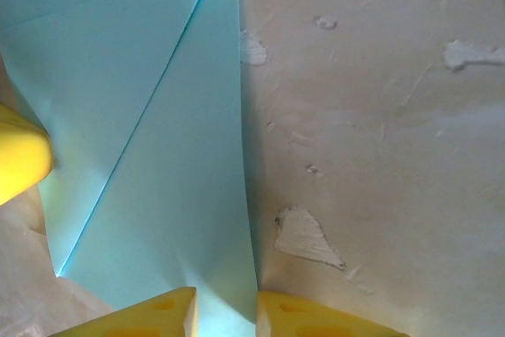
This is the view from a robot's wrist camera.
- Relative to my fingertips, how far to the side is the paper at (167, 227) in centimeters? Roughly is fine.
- 2 cm left
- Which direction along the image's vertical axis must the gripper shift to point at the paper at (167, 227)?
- Up
